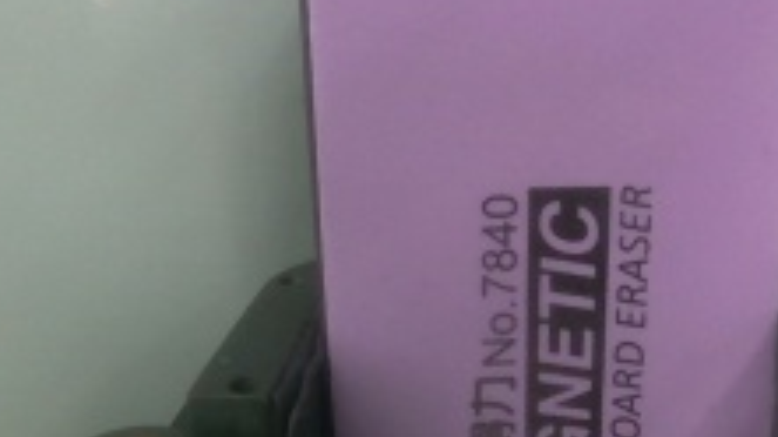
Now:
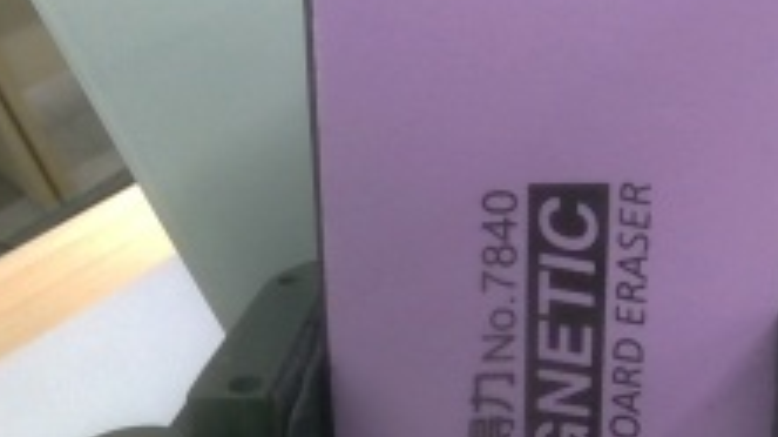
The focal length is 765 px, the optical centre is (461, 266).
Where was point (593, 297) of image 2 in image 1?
moved
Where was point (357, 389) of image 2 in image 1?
moved
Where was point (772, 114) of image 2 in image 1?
moved
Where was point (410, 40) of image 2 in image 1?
moved
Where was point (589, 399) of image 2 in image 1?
moved
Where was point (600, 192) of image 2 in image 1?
moved
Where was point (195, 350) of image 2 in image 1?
out of view
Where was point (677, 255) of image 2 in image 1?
moved
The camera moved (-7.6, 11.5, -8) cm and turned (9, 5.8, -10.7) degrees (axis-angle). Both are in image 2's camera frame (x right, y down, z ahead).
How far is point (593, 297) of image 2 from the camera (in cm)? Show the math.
In image 1: it moved, so can't triangulate
Depth ≈ 8.1 cm
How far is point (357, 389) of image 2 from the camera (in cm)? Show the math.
In image 1: it moved, so can't triangulate
Depth ≈ 8.2 cm
